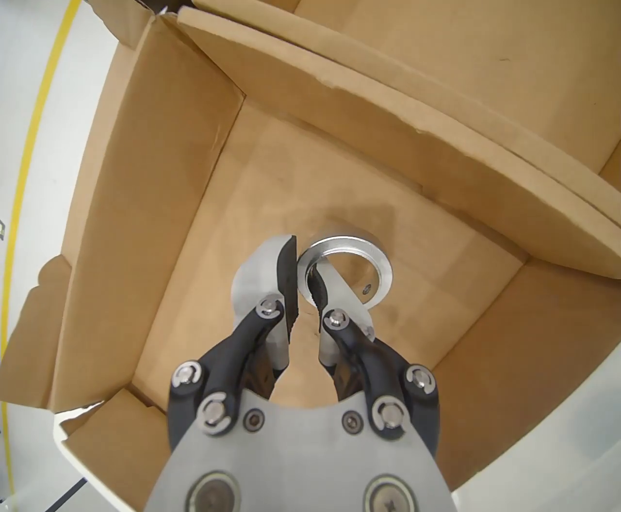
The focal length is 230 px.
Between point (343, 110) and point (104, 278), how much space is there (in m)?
0.178

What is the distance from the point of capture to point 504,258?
127 mm

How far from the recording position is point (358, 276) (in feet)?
0.495

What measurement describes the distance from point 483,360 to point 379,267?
0.073 meters

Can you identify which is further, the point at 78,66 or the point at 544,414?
the point at 78,66

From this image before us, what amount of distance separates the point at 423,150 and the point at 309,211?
0.079m

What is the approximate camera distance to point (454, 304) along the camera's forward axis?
0.139 m

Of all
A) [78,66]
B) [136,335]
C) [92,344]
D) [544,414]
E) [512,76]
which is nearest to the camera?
[544,414]

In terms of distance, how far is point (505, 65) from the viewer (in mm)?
113

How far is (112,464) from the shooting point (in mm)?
177

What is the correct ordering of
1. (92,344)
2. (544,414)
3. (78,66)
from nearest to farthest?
1. (544,414)
2. (92,344)
3. (78,66)

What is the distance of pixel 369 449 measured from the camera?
53mm

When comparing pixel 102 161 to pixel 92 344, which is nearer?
pixel 102 161

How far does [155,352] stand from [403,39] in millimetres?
301

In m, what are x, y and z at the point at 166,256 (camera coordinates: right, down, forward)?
(-0.106, -0.002, 0.177)

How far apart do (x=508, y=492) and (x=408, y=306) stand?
0.498 ft

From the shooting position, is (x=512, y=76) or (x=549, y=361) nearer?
(x=549, y=361)

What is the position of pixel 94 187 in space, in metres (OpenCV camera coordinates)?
(-0.113, -0.038, 0.119)

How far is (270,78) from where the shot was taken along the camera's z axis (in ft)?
0.338

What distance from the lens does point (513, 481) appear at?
13.7 centimetres

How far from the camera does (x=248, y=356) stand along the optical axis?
0.075m

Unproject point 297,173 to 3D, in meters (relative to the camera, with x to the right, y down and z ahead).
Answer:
(-0.003, -0.056, 0.151)

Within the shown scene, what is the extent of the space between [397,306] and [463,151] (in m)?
0.101
